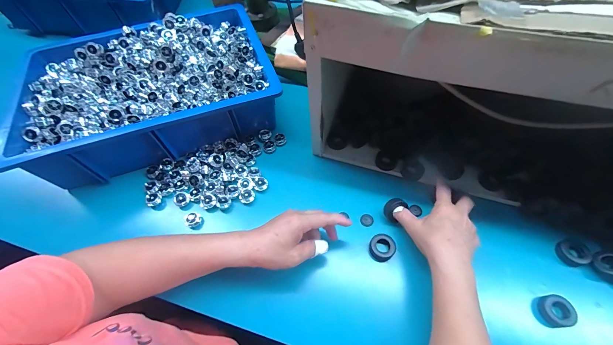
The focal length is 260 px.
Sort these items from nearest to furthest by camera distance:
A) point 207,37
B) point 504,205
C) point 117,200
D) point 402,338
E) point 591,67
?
point 591,67
point 402,338
point 504,205
point 117,200
point 207,37

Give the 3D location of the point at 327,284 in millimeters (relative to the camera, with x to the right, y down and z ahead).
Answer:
(32, 170, 402)

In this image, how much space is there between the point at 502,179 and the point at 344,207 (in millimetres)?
274

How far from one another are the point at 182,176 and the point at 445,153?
1.556 feet

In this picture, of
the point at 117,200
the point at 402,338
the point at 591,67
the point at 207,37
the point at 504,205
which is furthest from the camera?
the point at 207,37

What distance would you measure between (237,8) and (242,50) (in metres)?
0.144

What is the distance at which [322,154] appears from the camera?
506 millimetres

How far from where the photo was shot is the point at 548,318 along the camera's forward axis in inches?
14.13

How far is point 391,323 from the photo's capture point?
0.368m

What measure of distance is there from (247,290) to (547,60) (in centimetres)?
43.7

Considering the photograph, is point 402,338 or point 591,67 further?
point 402,338

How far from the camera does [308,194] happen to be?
1.583 ft

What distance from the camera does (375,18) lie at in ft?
0.889

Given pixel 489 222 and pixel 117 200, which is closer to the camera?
pixel 489 222

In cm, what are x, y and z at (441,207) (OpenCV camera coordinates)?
(19.3, 5.0, 37.8)

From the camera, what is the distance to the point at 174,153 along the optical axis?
513mm

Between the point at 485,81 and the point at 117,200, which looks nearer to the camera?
the point at 485,81

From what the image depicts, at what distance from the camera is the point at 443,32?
26.1cm

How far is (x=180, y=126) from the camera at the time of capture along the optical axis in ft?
1.487

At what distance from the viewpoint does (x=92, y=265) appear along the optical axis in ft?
1.043

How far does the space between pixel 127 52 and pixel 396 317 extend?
71.0 cm

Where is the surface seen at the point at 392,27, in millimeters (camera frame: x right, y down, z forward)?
(88, -148, 271)

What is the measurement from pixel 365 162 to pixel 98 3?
84.1cm
